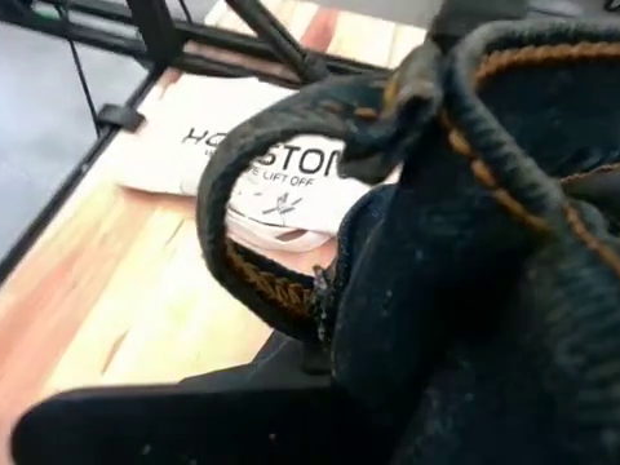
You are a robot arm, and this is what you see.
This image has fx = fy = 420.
With the point at 18,269 set to zero depth, the point at 207,116 sits at 7 centimeters.
From where the picture was taken, the point at 105,169 is about 47 centimeters away.
Taking depth into account, the point at 178,178 and the point at 105,169 are 9 centimeters apart.
The 3D distance between the point at 184,253 and the point at 4,190 comes to 131 centimeters.
Seen from the camera, the point at 4,190 lies at a depth of 139 centimeters.
